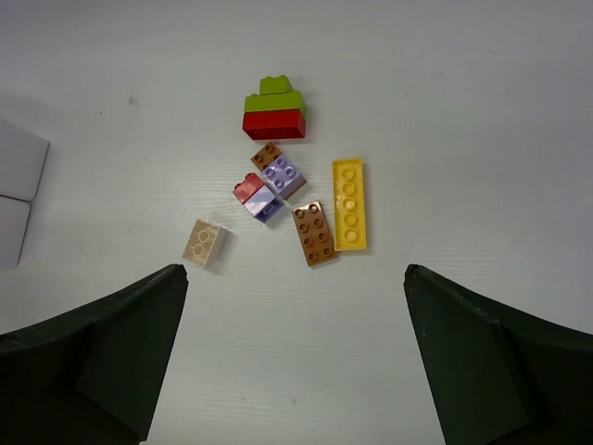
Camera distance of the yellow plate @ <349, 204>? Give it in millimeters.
374

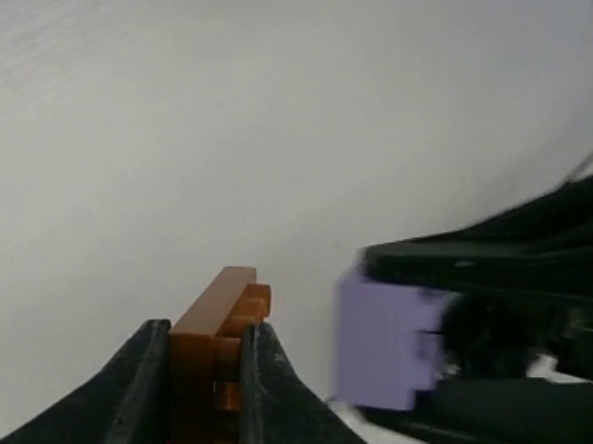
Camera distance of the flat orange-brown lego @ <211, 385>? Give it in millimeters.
124

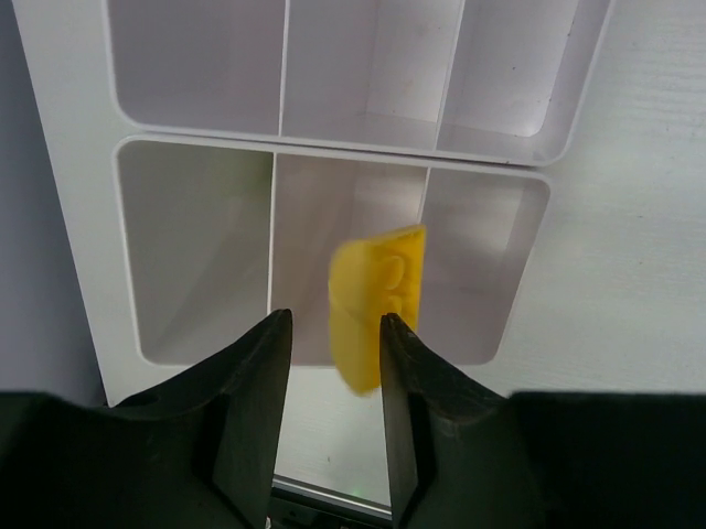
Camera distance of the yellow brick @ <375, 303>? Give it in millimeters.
148

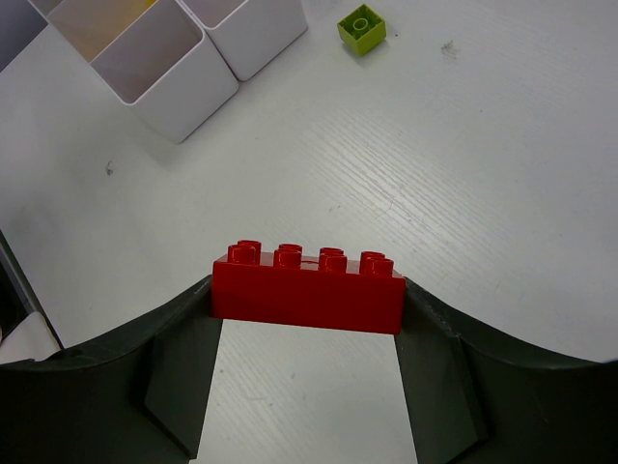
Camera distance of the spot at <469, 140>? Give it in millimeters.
302

